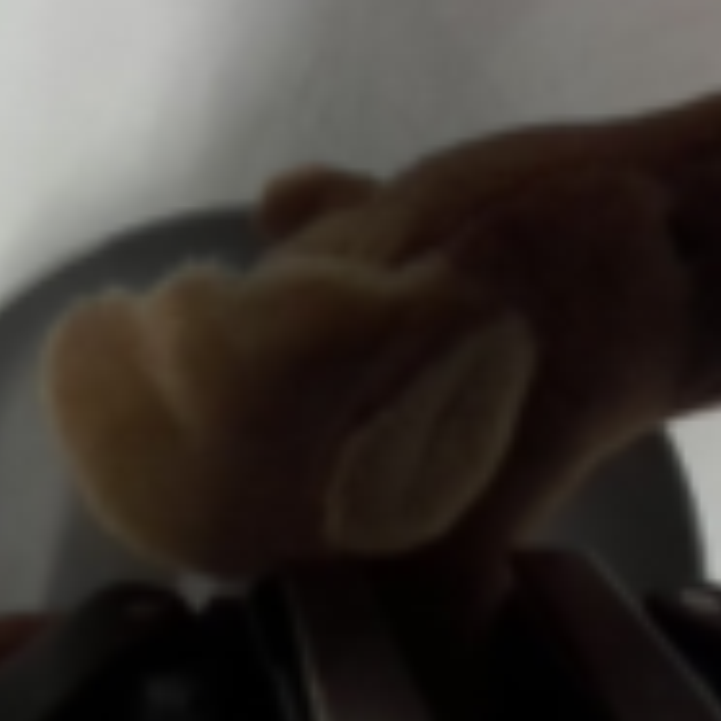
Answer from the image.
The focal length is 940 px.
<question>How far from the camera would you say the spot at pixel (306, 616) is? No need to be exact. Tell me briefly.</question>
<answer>About 4 inches from the camera.</answer>
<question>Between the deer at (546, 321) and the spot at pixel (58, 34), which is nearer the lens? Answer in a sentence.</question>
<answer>The nearer one is the deer at (546, 321).</answer>
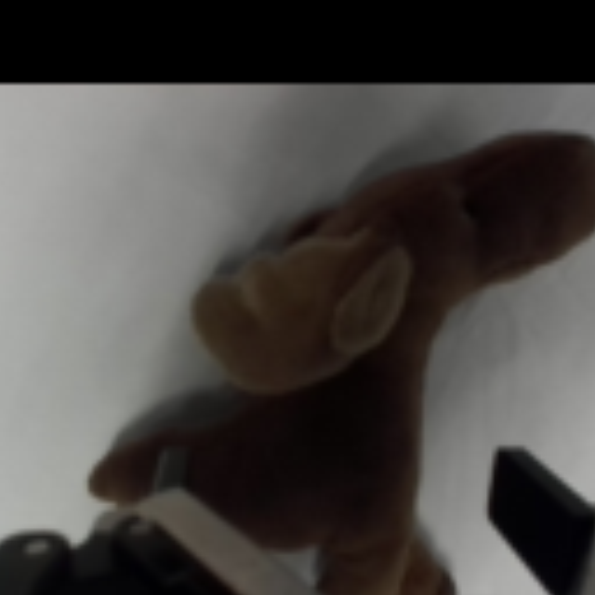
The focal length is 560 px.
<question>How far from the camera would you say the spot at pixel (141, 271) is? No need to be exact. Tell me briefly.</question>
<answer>About 8 inches from the camera.</answer>
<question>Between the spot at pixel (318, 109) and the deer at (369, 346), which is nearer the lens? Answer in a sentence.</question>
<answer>The nearer one is the deer at (369, 346).</answer>
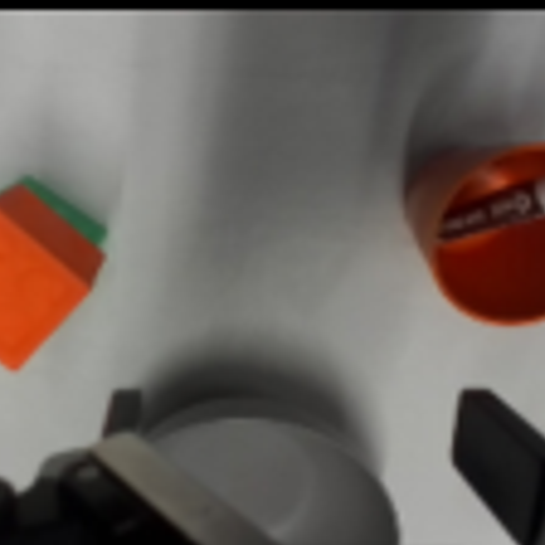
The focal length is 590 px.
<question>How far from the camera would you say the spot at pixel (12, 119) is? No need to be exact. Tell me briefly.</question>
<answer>About 12 inches from the camera.</answer>
